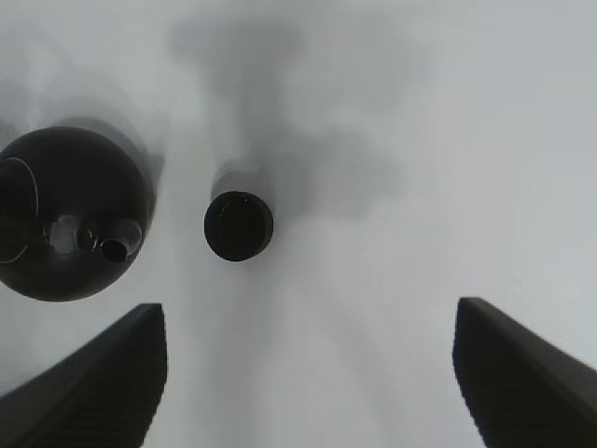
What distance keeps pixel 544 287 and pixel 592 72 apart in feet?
0.444

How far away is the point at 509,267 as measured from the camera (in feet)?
0.991

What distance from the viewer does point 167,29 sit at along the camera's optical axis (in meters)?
0.364

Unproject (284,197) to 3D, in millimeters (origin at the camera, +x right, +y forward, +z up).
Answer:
(-11, 344, 8)

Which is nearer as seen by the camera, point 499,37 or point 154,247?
point 499,37

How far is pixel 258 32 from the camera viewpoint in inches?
13.58

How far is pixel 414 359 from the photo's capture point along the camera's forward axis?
31.9 centimetres

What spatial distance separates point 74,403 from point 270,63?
30.0 cm

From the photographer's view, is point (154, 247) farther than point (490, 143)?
Yes

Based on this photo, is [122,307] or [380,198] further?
[122,307]

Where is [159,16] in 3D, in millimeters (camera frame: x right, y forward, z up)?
(-109, 366, 149)

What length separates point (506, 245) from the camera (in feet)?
0.993

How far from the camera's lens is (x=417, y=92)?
0.317m

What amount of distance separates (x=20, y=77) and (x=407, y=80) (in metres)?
0.321

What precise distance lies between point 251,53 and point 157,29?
82mm

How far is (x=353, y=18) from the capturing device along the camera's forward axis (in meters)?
0.327

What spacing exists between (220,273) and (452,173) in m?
0.185

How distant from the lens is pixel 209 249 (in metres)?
0.358

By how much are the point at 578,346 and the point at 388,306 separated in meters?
0.117

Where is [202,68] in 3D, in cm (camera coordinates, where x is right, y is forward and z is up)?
(-7.3, 35.7, 10.6)

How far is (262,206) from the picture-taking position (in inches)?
12.54
